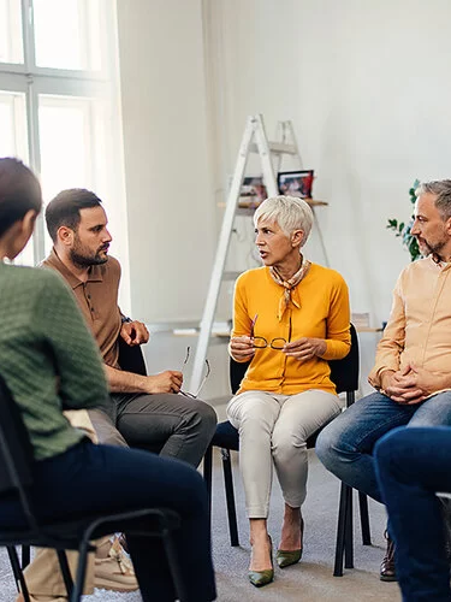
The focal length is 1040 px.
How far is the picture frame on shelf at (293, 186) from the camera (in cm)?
557.8
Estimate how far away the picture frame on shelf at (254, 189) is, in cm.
565.2
